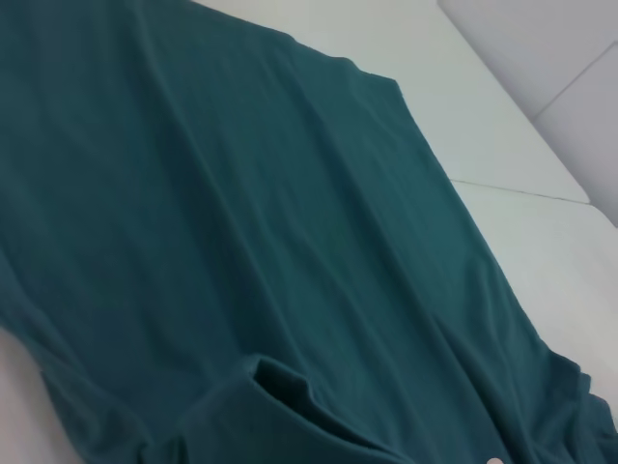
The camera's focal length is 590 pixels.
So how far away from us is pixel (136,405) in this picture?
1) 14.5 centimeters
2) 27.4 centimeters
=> 2
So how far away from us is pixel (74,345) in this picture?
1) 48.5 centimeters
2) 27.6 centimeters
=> 2
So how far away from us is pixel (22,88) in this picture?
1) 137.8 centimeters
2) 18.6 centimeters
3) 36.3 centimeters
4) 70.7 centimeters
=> 3
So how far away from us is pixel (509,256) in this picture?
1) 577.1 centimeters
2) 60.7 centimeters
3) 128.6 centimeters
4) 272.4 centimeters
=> 2
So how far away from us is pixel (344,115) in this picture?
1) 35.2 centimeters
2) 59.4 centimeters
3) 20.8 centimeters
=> 2
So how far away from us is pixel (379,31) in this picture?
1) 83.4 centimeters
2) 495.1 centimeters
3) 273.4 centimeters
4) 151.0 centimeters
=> 1
